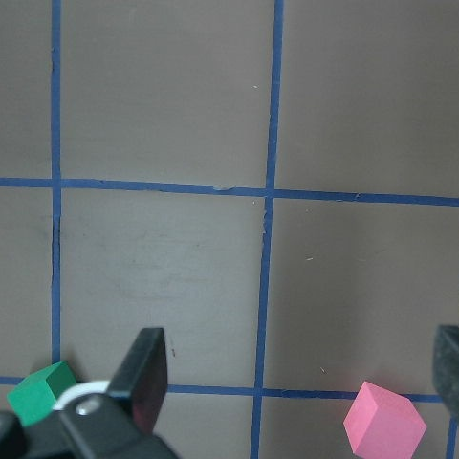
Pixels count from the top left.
**Question:** how much further does the gripper need to advance to be level with the green cube at pixel (x=34, y=396)
[A] 0.27 m
[B] 0.09 m
[C] 0.13 m
[D] 0.18 m
**Answer:** A

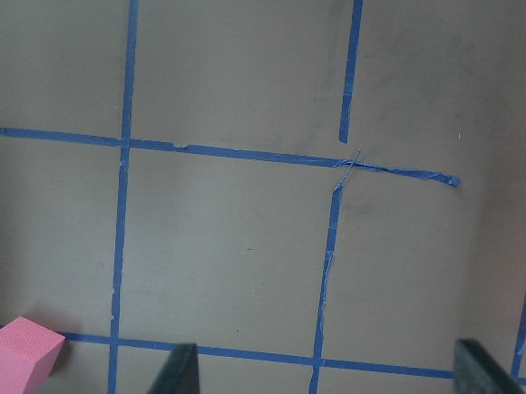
**Question:** how much further does the gripper need to advance to be level with the pink cube at pixel (x=31, y=347)
[A] 0.03 m
[B] 0.14 m
[C] 0.06 m
[D] 0.28 m
**Answer:** D

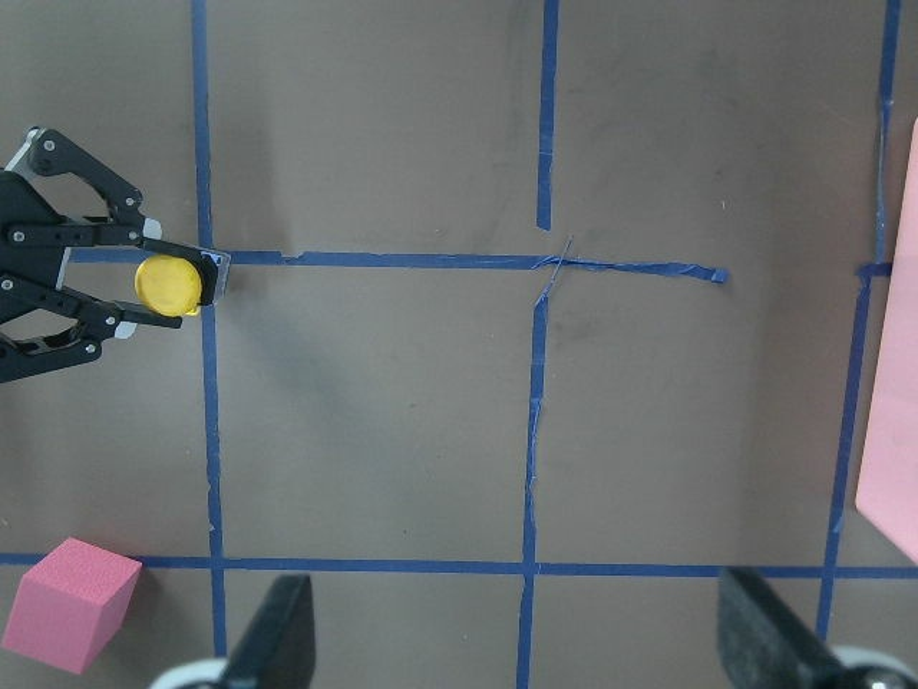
**Question:** how much further does the gripper need to advance to be level with the pink cube at pixel (x=75, y=594)
[A] 1.03 m
[B] 0.67 m
[C] 0.44 m
[D] 0.28 m
**Answer:** D

